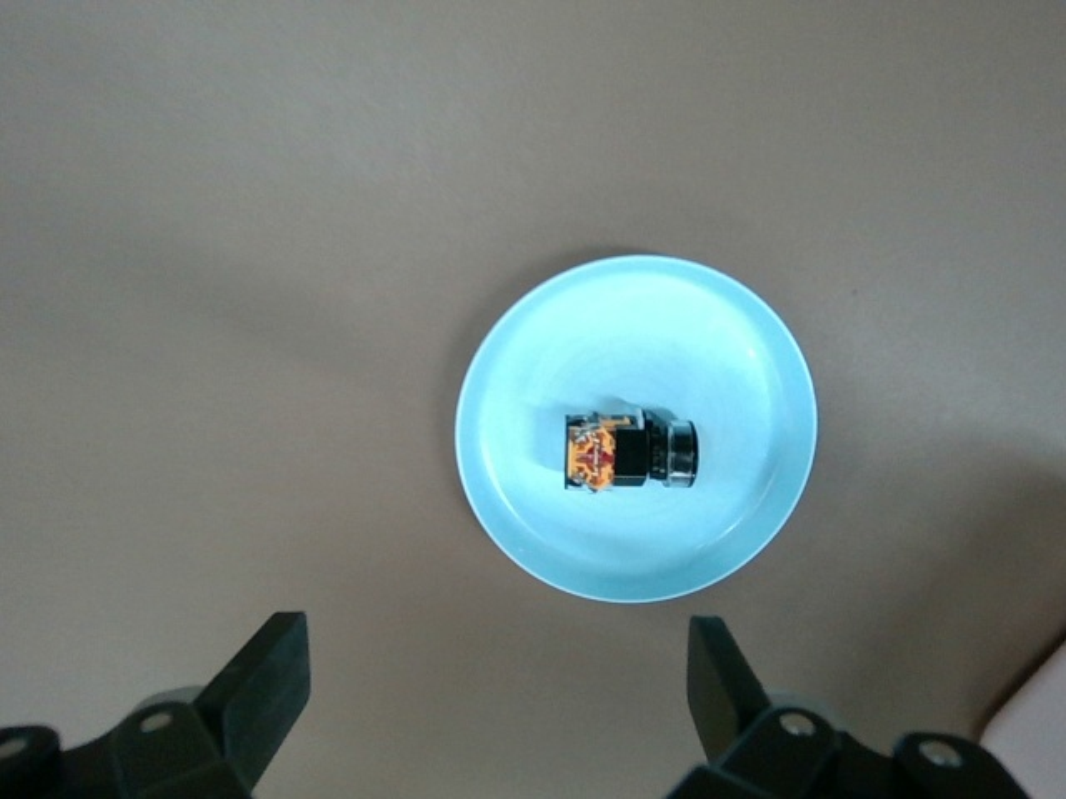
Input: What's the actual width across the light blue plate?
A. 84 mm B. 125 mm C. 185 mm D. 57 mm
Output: C. 185 mm
